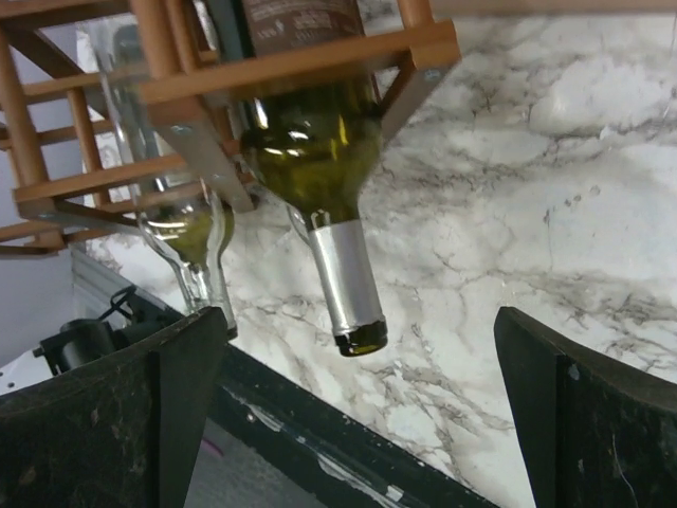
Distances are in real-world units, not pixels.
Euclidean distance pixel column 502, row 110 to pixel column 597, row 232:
10.8 centimetres
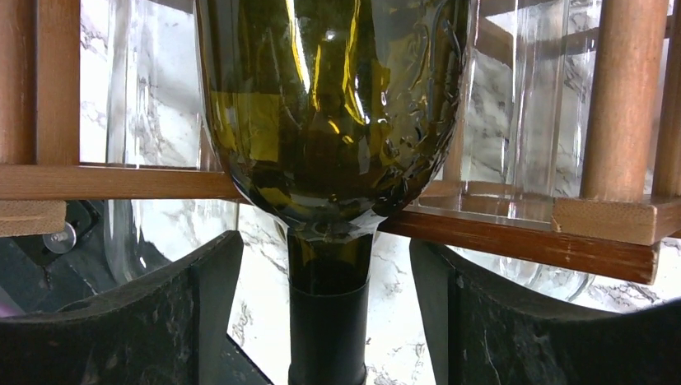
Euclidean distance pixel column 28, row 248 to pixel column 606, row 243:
42.0 centimetres
